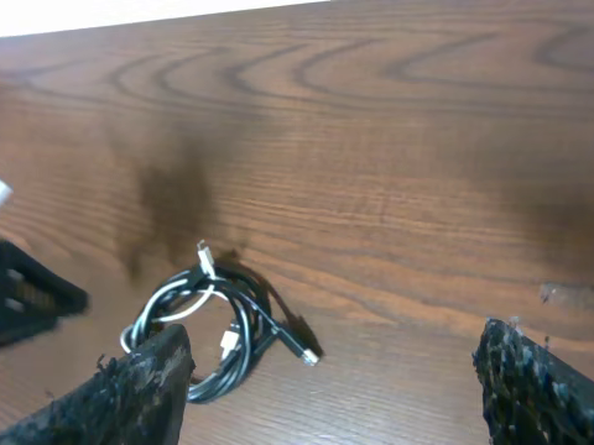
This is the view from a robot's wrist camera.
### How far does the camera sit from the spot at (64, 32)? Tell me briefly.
The distance from the camera to the spot at (64, 32) is 66.7 cm.

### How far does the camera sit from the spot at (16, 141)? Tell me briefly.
The distance from the camera to the spot at (16, 141) is 60.6 cm.

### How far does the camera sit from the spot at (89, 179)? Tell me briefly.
The distance from the camera to the spot at (89, 179) is 51.3 cm.

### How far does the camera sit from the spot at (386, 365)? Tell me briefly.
The distance from the camera to the spot at (386, 365) is 30.3 cm.

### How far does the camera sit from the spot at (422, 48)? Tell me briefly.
The distance from the camera to the spot at (422, 48) is 39.2 cm.

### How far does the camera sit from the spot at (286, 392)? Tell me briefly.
The distance from the camera to the spot at (286, 392) is 32.6 cm.

